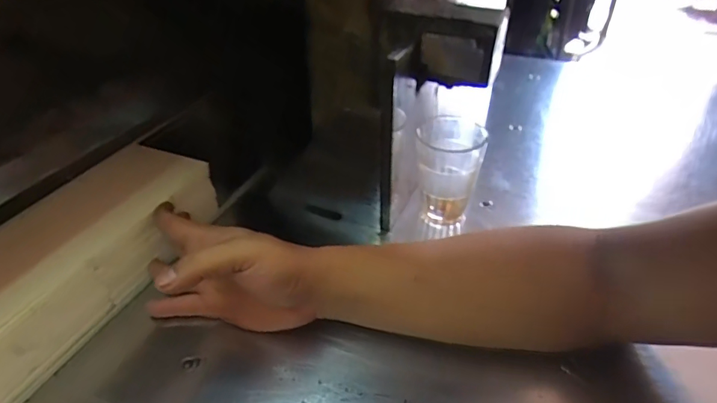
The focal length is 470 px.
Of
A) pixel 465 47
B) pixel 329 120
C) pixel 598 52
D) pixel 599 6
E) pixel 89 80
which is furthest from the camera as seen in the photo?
pixel 598 52

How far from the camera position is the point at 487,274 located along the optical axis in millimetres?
340

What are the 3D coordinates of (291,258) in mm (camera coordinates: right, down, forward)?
(-49, 42, 344)

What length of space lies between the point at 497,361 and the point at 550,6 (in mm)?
1735

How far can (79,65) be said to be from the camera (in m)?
0.292

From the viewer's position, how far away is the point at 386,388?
0.346m

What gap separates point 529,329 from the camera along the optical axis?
34.2cm

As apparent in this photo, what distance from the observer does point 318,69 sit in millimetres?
455

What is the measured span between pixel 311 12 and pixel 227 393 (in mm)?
327

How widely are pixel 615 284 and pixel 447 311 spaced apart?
4.49 inches

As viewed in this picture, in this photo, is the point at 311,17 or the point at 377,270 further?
the point at 311,17

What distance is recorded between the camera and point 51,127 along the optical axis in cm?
30.5

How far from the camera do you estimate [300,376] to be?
356 millimetres

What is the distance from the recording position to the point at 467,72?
1.350 ft

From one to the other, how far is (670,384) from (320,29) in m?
0.402

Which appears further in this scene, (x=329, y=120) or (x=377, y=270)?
(x=329, y=120)

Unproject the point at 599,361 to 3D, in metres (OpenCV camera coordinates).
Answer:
(0.181, 0.120, 0.351)

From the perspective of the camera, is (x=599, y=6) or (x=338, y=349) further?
(x=599, y=6)

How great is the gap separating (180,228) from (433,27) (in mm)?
268

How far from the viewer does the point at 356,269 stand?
35.4cm

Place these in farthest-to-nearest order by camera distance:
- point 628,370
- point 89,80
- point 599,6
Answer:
point 599,6, point 628,370, point 89,80

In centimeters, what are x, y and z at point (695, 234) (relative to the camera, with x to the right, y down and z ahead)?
(20.7, 2.0, 28.7)

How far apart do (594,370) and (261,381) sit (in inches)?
9.86
